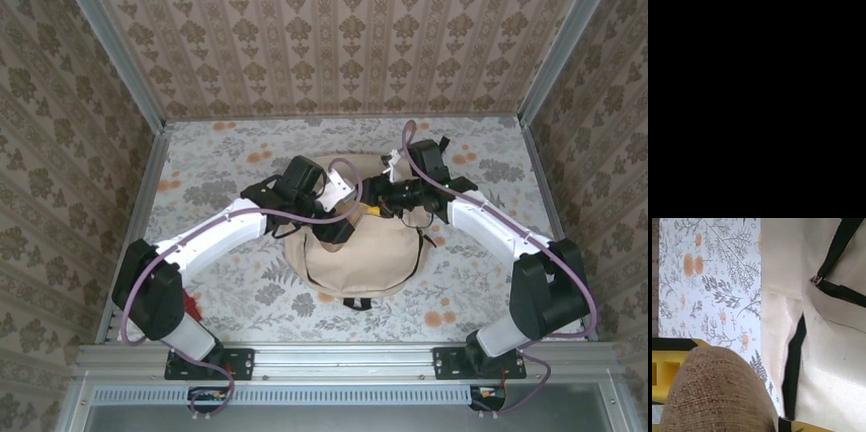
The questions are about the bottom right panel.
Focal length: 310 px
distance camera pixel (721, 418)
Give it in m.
0.07 m
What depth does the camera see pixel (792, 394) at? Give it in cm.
30 cm
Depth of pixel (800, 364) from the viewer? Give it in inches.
11 in
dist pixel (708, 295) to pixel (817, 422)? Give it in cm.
26 cm
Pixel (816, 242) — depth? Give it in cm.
23 cm
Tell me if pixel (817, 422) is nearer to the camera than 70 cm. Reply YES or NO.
YES
